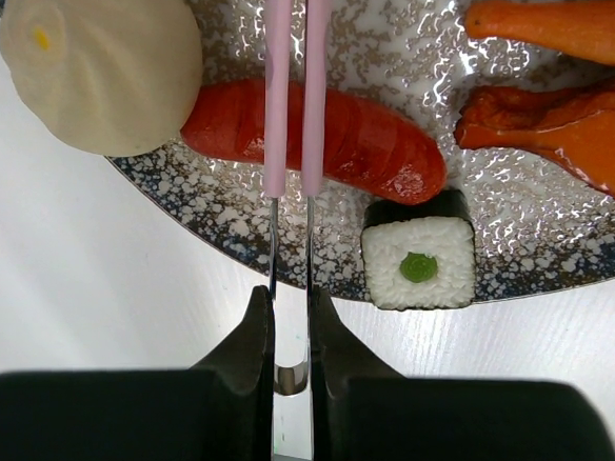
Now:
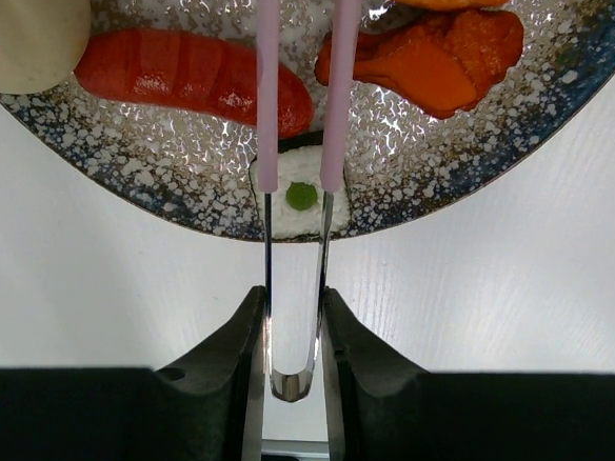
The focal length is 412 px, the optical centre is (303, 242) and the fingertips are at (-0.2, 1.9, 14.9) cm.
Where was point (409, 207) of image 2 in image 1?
[540, 280]
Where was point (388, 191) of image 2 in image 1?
[516, 258]
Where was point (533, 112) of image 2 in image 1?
out of view
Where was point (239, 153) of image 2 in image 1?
[345, 206]
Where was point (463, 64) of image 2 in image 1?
out of view
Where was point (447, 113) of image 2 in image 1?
out of view
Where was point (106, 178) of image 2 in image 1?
[200, 227]
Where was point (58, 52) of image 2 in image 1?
[167, 117]
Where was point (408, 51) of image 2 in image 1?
[591, 123]
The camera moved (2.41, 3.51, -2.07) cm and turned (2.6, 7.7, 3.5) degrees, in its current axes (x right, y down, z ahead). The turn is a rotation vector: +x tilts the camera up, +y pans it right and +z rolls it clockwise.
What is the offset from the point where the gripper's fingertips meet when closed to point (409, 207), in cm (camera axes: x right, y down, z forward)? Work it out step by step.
In image 1: (540, 280)
Lens distortion: small
Corrected for the turn = (540, 280) rotated by (-2.6, -7.7, -3.5) degrees = (474, 284)
Disparity in y = 284 − 207 = 77 px
Pixels from centre = 284 − 242 = 42 px
Depth = (focal length × move down − pixels from centre × move ahead) / disparity = (412 × 3.51 − 42 × (-2.07)) / 77 = (1446.12 − (-86.94)) / 77 = 1533.06 / 77 = 19.9 cm
Right of the camera = (x − centre x) × depth / focal length = (409 − 303) × 19.9 / 412 = 5.1 cm
Down from the camera = (y − centre y) × depth / focal length = (207 − 242) × 19.9 / 412 = -1.7 cm
From the fingertips = (right, down, depth) − fingertips = (5.1, -1.7, 19.9) − (-0.2, 1.9, 14.9) = (5.3, -3.6, 5.0) cm
Between the fingers? no
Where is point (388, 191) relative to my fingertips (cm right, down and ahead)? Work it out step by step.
In image 1: (516, 258)
Lens distortion: small
Corrected for the turn = (516, 258) rotated by (-2.6, -7.7, -3.5) degrees = (451, 265)
Disparity in y = 265 − 191 = 74 px
Pixels from centre = 265 − 242 = 23 px
Depth = (focal length × move down − pixels from centre × move ahead) / disparity = (412 × 3.51 − 23 × (-2.07)) / 74 = (1446.12 − (-47.61)) / 74 = 1493.73 / 74 = 20.2 cm
Right of the camera = (x − centre x) × depth / focal length = (388 − 303) × 20.2 / 412 = 4.2 cm
Down from the camera = (y − centre y) × depth / focal length = (191 − 242) × 20.2 / 412 = -2.5 cm
From the fingertips = (right, down, depth) − fingertips = (4.2, -2.5, 20.2) − (-0.2, 1.9, 14.9) = (4.4, -4.4, 5.3) cm
Between the fingers? no
